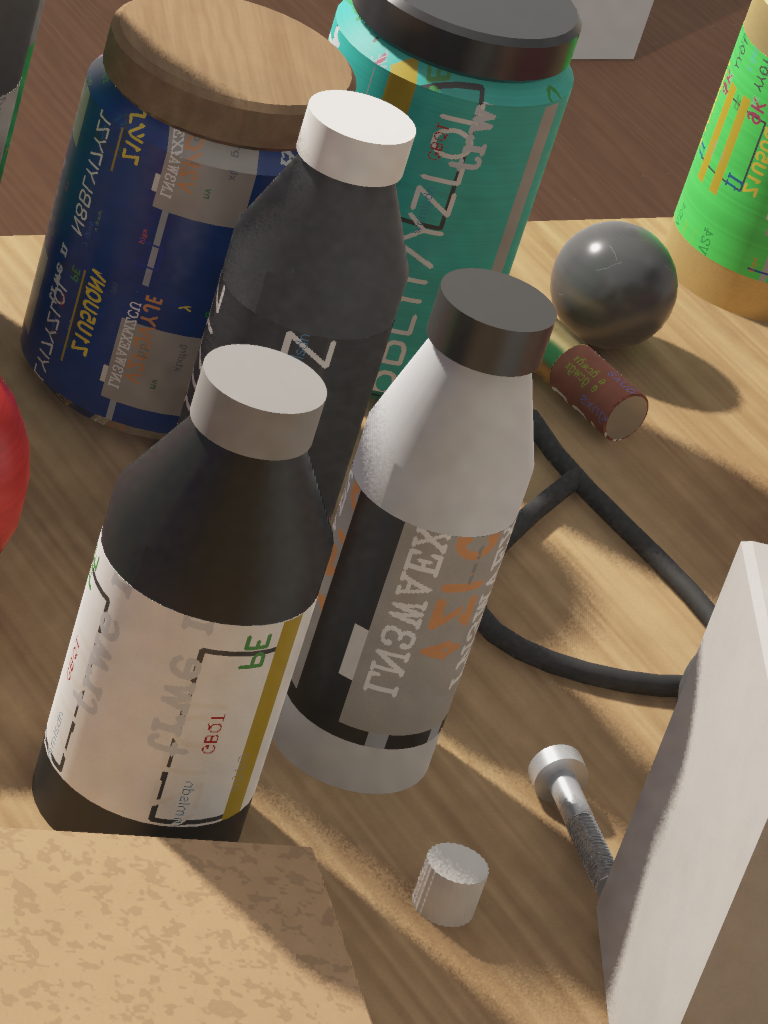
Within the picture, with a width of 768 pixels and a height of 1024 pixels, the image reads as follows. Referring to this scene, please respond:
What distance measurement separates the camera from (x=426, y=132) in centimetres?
101.2

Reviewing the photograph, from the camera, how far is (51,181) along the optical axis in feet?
10.36

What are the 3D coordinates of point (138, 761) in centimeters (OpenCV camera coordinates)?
(-5.9, 6.0, 81.7)

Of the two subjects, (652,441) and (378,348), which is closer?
(378,348)

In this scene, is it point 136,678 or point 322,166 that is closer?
point 136,678

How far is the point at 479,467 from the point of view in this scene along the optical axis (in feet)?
2.75

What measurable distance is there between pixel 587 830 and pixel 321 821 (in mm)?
70

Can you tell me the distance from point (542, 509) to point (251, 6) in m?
0.17

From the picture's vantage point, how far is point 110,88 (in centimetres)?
97.0

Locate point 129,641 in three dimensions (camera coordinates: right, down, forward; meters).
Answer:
(-0.060, 0.031, 0.804)

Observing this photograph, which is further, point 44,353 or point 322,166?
point 44,353

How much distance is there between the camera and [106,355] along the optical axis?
990 millimetres

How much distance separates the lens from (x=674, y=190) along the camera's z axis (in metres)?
3.53

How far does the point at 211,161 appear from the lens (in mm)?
955

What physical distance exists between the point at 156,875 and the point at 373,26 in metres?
0.32

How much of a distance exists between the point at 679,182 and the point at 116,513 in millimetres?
2798

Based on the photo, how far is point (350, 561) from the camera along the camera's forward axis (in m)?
0.86
